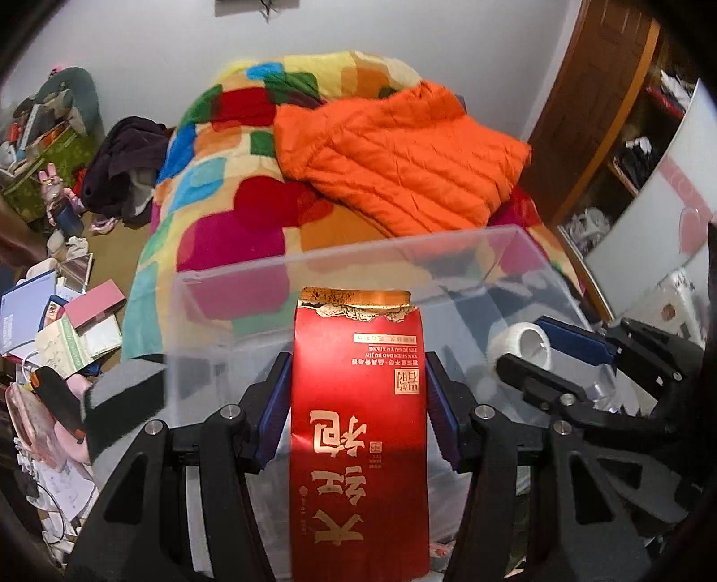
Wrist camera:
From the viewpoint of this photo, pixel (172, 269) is 11.8in away.
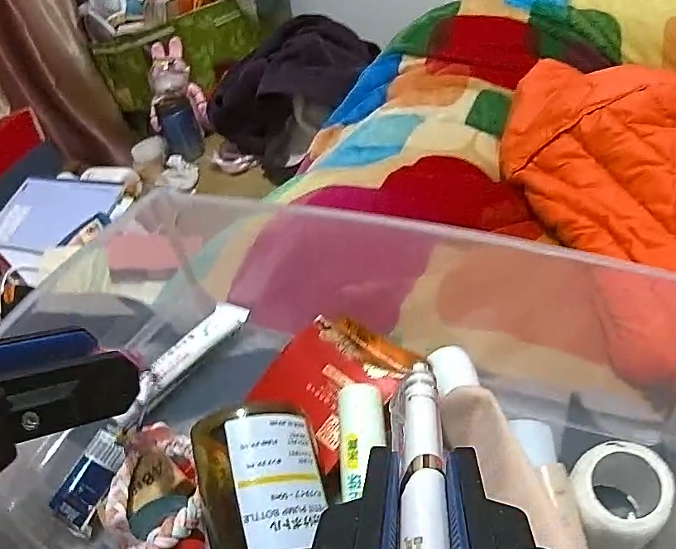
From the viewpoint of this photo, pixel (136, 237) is 9.2in away.
